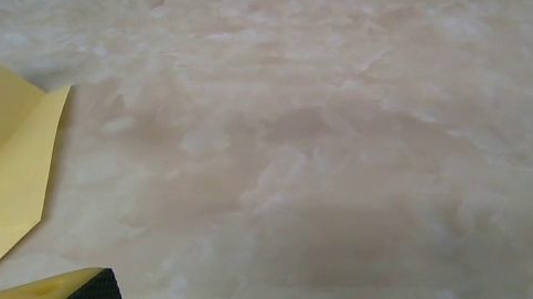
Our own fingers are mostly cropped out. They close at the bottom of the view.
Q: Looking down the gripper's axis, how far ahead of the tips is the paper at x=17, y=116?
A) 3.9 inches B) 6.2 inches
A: B
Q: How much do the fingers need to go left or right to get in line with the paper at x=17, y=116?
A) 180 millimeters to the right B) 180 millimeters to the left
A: B
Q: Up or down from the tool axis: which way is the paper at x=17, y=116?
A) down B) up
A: A
